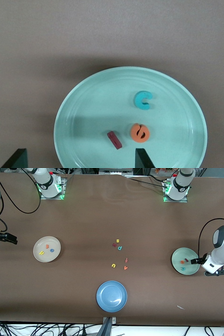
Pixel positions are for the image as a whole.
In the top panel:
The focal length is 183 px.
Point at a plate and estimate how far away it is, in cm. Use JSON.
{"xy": [82, 109], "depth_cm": 25.3}
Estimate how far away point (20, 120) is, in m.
0.28
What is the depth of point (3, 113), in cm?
27.5
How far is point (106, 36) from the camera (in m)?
0.24
